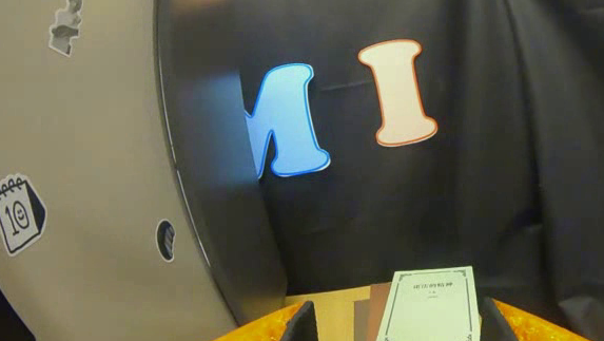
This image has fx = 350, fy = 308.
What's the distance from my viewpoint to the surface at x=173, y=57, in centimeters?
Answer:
around 34.7 centimetres
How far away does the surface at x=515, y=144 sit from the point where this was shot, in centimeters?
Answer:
around 67.9 centimetres
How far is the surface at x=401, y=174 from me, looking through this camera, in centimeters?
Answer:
around 80.2 centimetres
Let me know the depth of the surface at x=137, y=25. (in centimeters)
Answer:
around 30.3 centimetres
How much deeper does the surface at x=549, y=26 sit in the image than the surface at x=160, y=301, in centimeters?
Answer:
around 25.9 centimetres
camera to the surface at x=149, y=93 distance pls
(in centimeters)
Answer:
around 33.4 centimetres
